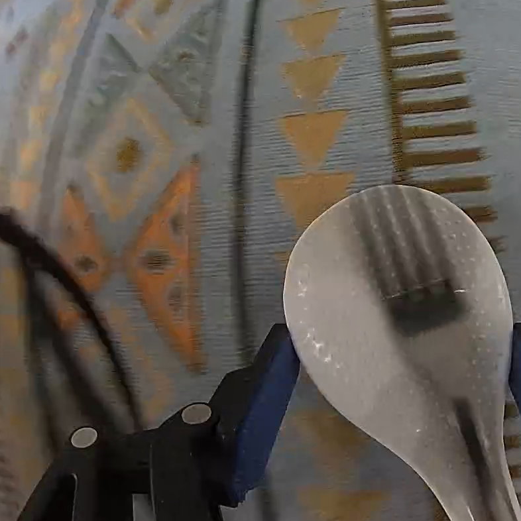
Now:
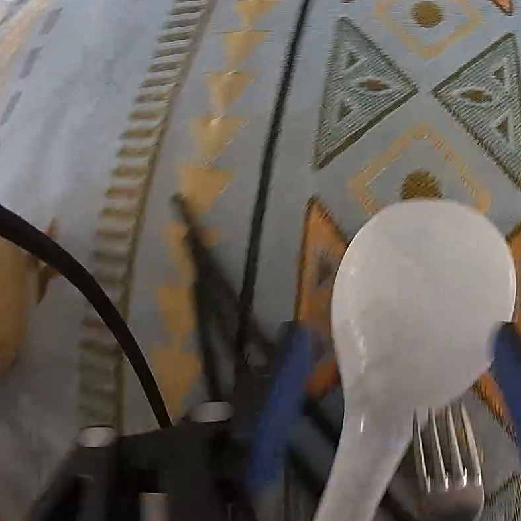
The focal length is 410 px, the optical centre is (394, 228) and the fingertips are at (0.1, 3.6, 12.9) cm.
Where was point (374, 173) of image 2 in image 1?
[101, 150]
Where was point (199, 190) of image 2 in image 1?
[21, 198]
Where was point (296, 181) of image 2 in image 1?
[64, 174]
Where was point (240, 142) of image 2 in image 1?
[40, 155]
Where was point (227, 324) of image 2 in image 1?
[33, 286]
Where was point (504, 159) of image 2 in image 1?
[188, 104]
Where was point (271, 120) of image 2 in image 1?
[53, 132]
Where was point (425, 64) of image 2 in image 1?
[150, 47]
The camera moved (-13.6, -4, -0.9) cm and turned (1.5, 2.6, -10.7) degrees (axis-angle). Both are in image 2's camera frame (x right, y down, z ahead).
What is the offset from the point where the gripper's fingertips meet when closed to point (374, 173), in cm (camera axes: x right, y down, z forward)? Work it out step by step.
In image 1: (101, 150)
Lens distortion: too large to triangulate
Depth ~ 16.8 cm
Right of the camera = (x - centre x) * depth / focal length = (374 - 394) * 16.8 / 410 = -0.8 cm
Down from the camera = (y - centre y) * depth / focal length = (173 - 228) * 16.8 / 410 = -2.3 cm
From the fingertips = (right, down, depth) - fingertips = (-0.8, -2.3, 16.8) - (0.1, 3.6, 12.9) = (-0.9, -5.9, 3.9) cm
If I closed now, would that point be between the fingertips? no
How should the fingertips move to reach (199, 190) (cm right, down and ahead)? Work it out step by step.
In image 1: (21, 198)
Lens distortion: too large to triangulate
Depth ~ 16.7 cm
Right of the camera ~ -8.6 cm
Down from the camera ~ -1.7 cm
From the fingertips = (right, down, depth) - fingertips = (-8.6, -1.7, 16.7) - (0.1, 3.6, 12.9) = (-8.7, -5.3, 3.8) cm
If I closed now, would that point be between the fingertips? no
